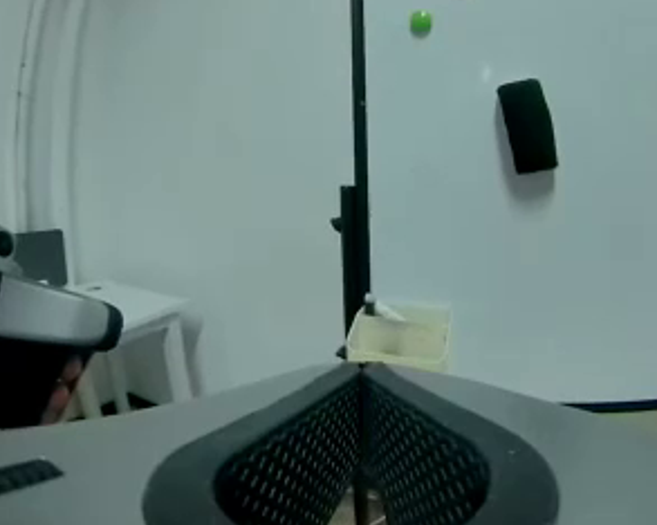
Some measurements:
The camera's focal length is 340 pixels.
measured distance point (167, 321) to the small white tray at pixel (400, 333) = 98.6 centimeters.
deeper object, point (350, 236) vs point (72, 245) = Point (72, 245).
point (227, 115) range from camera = 109.1 centimeters.
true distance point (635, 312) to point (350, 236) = 41.2 centimeters.
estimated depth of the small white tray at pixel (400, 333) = 44.3 centimeters.
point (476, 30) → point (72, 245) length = 186.8 centimeters.
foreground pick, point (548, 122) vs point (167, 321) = Point (548, 122).
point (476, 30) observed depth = 35.3 centimeters.
